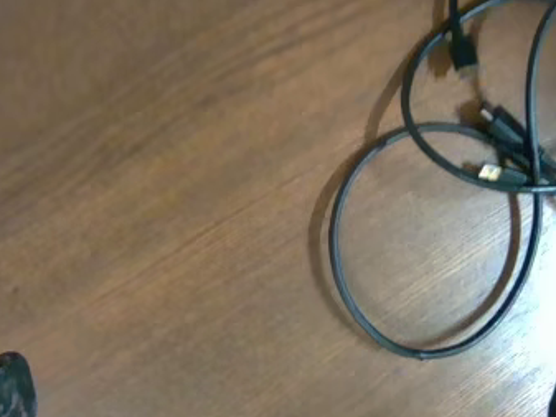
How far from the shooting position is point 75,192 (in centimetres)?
31.6

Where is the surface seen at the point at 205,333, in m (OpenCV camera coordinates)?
(-0.042, 0.074, 0.320)

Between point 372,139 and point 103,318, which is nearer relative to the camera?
point 103,318

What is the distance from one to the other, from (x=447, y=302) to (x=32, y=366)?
250 mm

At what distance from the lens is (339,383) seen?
328 mm

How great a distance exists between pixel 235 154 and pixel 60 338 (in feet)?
0.48

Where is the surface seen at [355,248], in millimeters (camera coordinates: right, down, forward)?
(49, 25, 333)

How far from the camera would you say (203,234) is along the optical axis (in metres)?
0.32

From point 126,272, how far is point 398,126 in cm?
19.0

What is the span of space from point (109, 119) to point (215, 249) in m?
0.10

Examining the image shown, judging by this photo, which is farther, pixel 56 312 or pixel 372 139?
pixel 372 139

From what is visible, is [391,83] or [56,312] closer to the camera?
[56,312]

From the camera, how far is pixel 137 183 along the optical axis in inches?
12.63

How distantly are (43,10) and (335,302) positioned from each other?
0.25 meters

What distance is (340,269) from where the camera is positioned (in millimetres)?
328

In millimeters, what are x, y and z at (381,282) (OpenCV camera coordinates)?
(66, 46, 334)

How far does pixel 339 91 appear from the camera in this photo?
13.29 inches

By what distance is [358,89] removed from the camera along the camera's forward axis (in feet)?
1.11

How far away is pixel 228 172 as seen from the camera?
0.33 m

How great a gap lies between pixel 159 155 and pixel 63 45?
8.6 centimetres

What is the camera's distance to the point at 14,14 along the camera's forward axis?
31.8 centimetres
